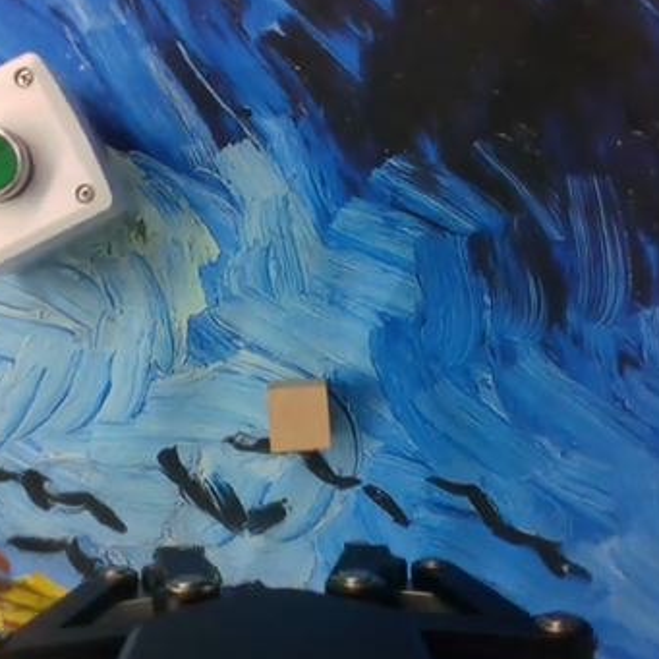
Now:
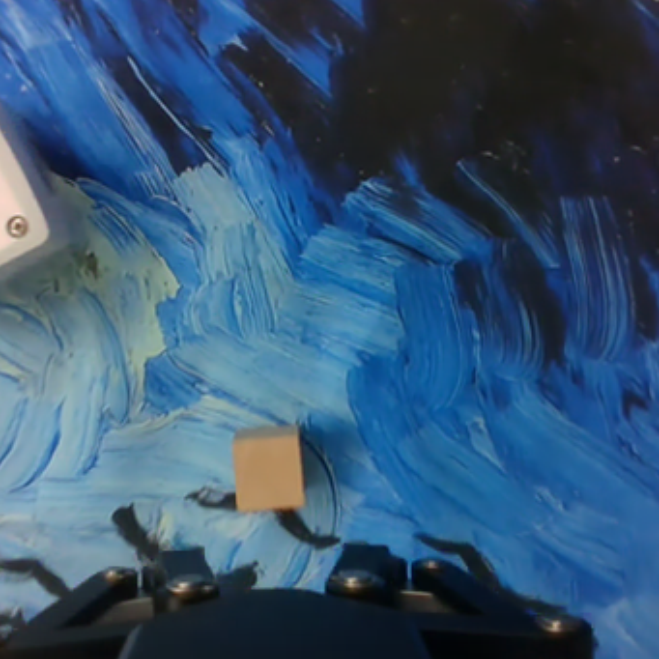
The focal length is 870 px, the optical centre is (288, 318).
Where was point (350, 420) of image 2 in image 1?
[372, 374]
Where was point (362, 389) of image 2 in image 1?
[382, 347]
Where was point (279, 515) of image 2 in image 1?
[306, 458]
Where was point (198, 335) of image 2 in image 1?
[236, 295]
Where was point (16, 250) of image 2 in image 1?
[83, 214]
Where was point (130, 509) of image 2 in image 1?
[173, 450]
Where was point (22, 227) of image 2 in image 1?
[89, 194]
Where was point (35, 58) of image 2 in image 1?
[93, 40]
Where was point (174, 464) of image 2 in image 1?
[213, 411]
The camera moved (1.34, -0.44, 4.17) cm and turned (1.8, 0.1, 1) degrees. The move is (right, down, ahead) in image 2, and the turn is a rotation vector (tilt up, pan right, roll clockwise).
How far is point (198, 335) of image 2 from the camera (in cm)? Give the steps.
Match in image 1: (236, 295)
Lens distortion: small
Corrected for the turn = (236, 295) rotated by (-1.8, -0.1, -1) degrees = (234, 323)
Disparity in x = 234 - 198 = 36 px
Pixels from centre = 234 - 288 = -54 px
Depth = (focal length * move right - pixels from centre * move ahead) / disparity = (870 * 1.34 - (-54) * 4.17) / 36 = (1165.8 - (-225.18)) / 36 = 1390.98 / 36 = 38.6 cm
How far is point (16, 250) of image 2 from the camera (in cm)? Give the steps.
Match in image 1: (83, 214)
Lens distortion: small
Corrected for the turn = (83, 214) rotated by (-1.8, -0.1, -1) degrees = (81, 245)
Disparity in x = 81 - 16 = 65 px
Pixels from centre = 81 - 288 = -207 px
Depth = (focal length * move right - pixels from centre * move ahead) / disparity = (870 * 1.34 - (-207) * 4.17) / 65 = (1165.8 - (-863.19)) / 65 = 2028.99 / 65 = 31.2 cm
